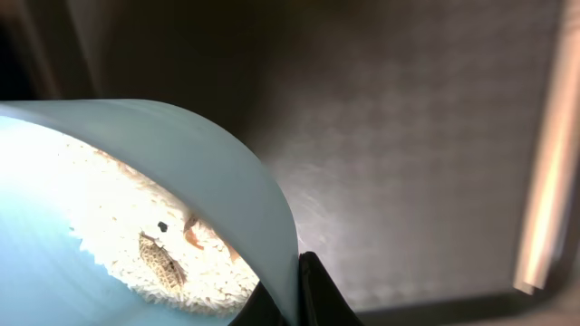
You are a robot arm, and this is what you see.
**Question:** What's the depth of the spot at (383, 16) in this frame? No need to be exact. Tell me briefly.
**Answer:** Its depth is about 6 inches.

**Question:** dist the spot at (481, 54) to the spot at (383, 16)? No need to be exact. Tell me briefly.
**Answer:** Around 2 inches.

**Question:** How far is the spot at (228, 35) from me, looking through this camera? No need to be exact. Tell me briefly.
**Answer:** About 6 inches from the camera.

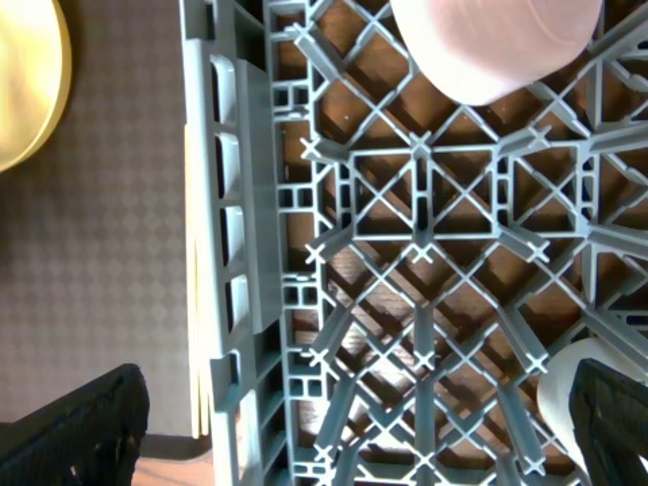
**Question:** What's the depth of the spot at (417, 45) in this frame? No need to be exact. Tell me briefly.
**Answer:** Its depth is about 7 inches.

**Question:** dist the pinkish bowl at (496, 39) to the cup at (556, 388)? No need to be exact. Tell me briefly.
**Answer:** Around 8 inches.

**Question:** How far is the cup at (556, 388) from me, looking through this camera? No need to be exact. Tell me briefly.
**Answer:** About 10 inches from the camera.

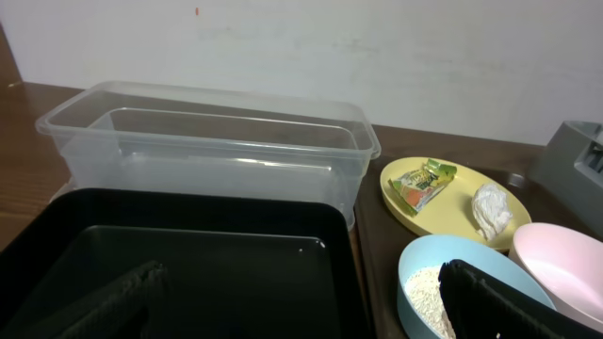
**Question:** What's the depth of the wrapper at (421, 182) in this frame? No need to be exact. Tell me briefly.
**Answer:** Its depth is about 17 inches.

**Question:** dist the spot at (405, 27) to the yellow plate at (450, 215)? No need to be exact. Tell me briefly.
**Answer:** Around 13 inches.

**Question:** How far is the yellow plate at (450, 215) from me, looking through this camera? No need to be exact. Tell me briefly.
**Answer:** About 15 inches from the camera.

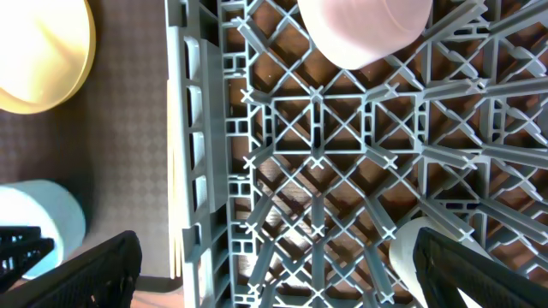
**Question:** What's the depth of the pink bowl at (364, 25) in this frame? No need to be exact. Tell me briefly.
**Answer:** Its depth is about 7 inches.

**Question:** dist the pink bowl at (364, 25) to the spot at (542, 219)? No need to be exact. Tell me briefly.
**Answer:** Around 10 inches.

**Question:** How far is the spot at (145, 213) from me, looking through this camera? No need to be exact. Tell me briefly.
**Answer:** About 13 inches from the camera.

